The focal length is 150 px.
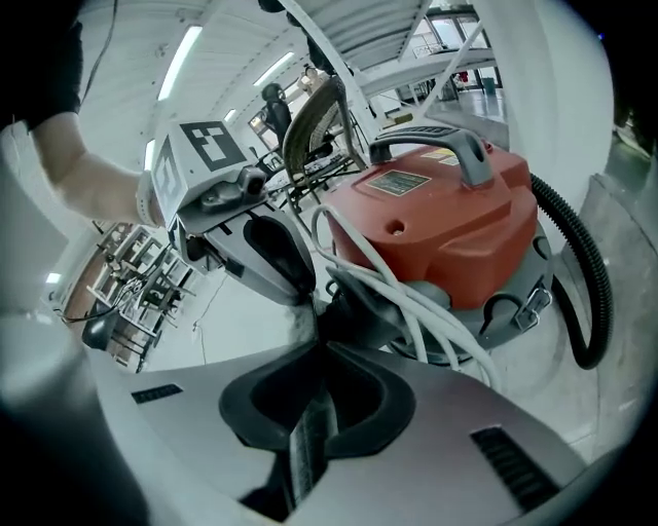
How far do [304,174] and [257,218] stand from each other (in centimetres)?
51.8

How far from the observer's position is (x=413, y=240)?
0.087 m

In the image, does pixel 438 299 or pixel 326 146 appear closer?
pixel 438 299

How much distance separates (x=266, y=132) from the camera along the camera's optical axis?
3739mm

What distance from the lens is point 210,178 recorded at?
0.307 ft

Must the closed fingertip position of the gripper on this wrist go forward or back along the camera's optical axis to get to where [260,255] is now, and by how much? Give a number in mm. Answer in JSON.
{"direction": "forward", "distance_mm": 28}

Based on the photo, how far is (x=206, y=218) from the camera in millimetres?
108

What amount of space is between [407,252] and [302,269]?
0.337ft

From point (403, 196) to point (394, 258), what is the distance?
0.058 metres

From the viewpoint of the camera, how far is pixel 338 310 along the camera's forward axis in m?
0.132

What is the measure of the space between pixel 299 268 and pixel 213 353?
115.7 cm

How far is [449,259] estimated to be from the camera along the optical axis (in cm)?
8.6

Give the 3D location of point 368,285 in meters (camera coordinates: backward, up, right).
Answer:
(-0.103, -0.014, 0.028)

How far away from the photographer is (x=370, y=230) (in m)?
0.105

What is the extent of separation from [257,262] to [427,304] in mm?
134

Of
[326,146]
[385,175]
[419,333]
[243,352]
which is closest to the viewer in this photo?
[419,333]

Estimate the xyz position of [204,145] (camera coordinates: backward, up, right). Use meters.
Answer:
(-0.087, 0.096, -0.100)

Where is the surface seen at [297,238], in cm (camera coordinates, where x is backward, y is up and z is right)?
(-16.8, 2.8, -3.4)

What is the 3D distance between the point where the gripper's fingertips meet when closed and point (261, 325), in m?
0.807

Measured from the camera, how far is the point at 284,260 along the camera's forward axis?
0.166m

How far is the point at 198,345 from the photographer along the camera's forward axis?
93.6 cm

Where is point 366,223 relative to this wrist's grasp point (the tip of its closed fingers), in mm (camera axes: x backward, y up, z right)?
(-5, 83, 36)

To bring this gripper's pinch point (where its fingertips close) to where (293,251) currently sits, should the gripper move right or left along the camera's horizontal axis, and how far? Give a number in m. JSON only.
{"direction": "left", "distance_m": 0.030}

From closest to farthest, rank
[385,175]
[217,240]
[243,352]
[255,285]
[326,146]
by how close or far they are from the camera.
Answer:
[217,240] → [255,285] → [385,175] → [326,146] → [243,352]

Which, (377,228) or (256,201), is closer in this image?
(377,228)

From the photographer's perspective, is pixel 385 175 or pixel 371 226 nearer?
pixel 371 226

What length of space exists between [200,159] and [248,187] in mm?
49
